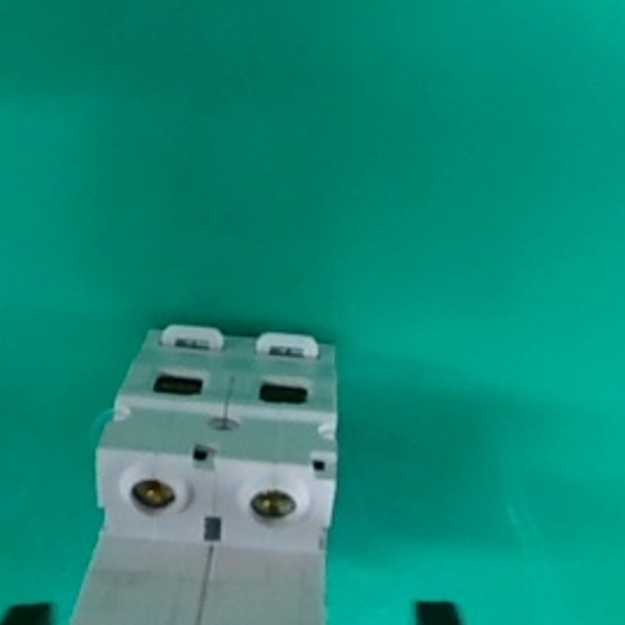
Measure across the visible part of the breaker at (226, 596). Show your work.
Real size ≈ 3.4 cm
Edges: (85, 586), (323, 603)
Apparent size = √((323 − 85)² + (603 − 586)²) = 239 px
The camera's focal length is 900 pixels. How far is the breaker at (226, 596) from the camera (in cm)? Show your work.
Distance = focal length × real size / apparent size = 900 × 3.4 / 239 = 12.8 cm
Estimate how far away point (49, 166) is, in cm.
15.7
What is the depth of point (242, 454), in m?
0.132
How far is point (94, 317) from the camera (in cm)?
17.0
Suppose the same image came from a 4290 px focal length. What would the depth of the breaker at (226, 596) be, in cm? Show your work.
Distance = focal length × real size / apparent size = 4290 × 3.4 / 239 = 61.0 cm
